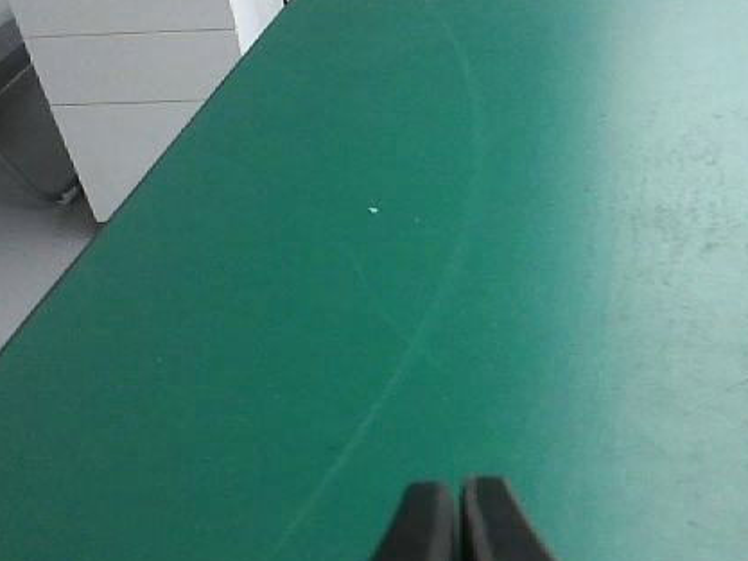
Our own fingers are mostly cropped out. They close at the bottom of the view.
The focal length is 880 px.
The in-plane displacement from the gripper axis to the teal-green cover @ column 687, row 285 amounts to 11 centimetres right and 6 centimetres down.
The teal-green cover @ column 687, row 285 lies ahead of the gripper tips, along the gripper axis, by 29 centimetres.
